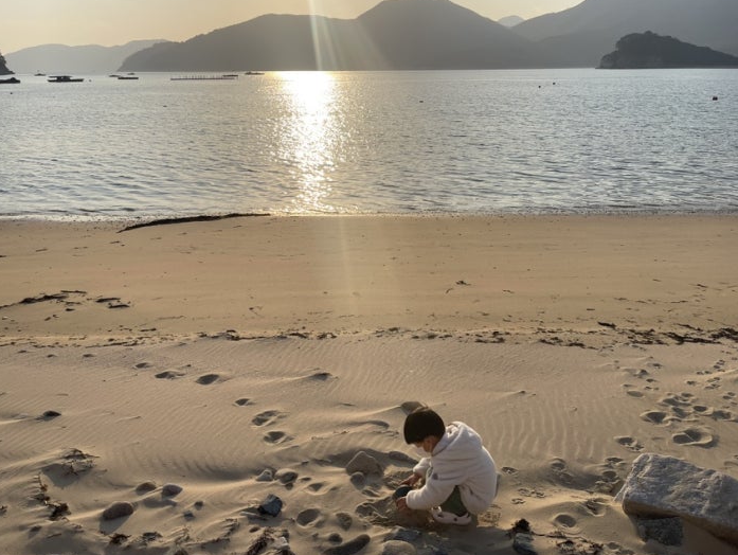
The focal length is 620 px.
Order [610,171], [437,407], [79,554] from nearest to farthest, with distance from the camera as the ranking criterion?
[79,554], [437,407], [610,171]

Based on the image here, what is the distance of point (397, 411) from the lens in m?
5.50

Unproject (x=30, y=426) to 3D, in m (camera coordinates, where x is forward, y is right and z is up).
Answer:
(5.28, -2.87, -1.26)

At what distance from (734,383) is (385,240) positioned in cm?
853

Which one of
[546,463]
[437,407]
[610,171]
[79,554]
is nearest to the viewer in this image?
[79,554]

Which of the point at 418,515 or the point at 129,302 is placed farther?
the point at 129,302

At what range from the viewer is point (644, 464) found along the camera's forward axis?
418 centimetres

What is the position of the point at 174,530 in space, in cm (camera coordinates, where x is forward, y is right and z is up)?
(393, -123, -159)

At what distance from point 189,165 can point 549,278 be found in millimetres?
21915

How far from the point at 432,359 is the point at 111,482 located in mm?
3419

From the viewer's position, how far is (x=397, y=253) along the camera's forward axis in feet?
41.0

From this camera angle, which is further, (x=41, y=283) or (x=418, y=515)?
(x=41, y=283)

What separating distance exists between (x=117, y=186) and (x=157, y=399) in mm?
19596

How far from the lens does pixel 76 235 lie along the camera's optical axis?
1496 centimetres

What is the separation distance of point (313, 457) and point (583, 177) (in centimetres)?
2202

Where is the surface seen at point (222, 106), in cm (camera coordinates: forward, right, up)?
(7526, -1778, 2082)

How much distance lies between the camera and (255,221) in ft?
52.9

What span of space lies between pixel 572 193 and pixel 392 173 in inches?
310

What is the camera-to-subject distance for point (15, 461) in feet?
15.5

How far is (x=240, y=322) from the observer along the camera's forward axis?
8596 mm

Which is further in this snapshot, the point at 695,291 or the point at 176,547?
the point at 695,291

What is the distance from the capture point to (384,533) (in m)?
3.88

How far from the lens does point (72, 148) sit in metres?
34.6
